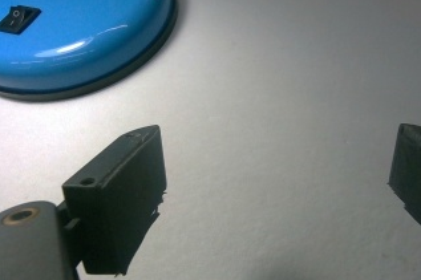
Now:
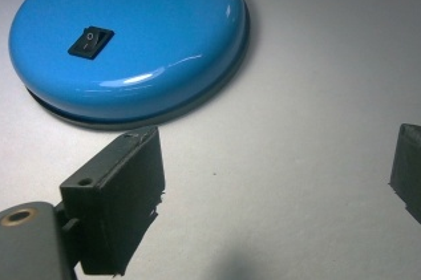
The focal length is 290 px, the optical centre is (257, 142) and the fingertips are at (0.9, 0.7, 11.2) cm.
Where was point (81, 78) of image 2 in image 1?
[9, 51]
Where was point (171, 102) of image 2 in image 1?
[104, 69]
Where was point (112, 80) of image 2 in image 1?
[43, 50]
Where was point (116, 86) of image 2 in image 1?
[49, 56]
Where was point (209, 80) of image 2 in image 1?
[139, 47]
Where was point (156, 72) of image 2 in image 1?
[87, 40]
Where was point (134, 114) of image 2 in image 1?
[68, 83]
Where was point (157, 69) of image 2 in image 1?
[87, 38]
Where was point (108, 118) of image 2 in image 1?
[41, 88]
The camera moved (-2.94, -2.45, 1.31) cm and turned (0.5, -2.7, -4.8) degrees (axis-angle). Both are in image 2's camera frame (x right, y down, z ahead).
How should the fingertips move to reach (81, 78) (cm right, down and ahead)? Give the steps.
Match in image 1: (9, 51)
Lens distortion: small
Corrected for the turn = (9, 51) rotated by (-0.5, 2.7, 4.8) degrees = (40, 38)
Disparity in x = 40 - 81 = -41 px
Pixels from centre = 40 - 257 = -217 px
Depth = (focal length * move right - pixels from centre * move ahead) / disparity = (290 * (-2.94) - (-217) * 1.31) / (-41) = (-852.6 - (-284.27)) / (-41) = -568.33 / (-41) = 13.9 cm
Right of the camera = (x - centre x) * depth / focal length = (81 - 257) * 13.9 / 290 = -8.4 cm
Down from the camera = (y - centre y) * depth / focal length = (78 - 142) * 13.9 / 290 = -3.1 cm
From the fingertips = (right, down, depth) - fingertips = (-8.4, -3.1, 13.9) - (0.9, 0.7, 11.2) = (-9.3, -3.8, 2.7) cm
Between the fingers? no
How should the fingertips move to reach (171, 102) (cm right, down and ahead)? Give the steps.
Match in image 1: (104, 69)
Lens distortion: small
Corrected for the turn = (104, 69) rotated by (-0.5, 2.7, 4.8) degrees = (128, 62)
Disparity in x = 128 - 171 = -43 px
Pixels from centre = 128 - 257 = -129 px
Depth = (focal length * move right - pixels from centre * move ahead) / disparity = (290 * (-2.94) - (-129) * 1.31) / (-43) = (-852.6 - (-168.99)) / (-43) = -683.61 / (-43) = 15.9 cm
Right of the camera = (x - centre x) * depth / focal length = (171 - 257) * 15.9 / 290 = -4.7 cm
Down from the camera = (y - centre y) * depth / focal length = (102 - 142) * 15.9 / 290 = -2.2 cm
From the fingertips = (right, down, depth) - fingertips = (-4.7, -2.2, 15.9) - (0.9, 0.7, 11.2) = (-5.6, -2.9, 4.7) cm
Between the fingers? no
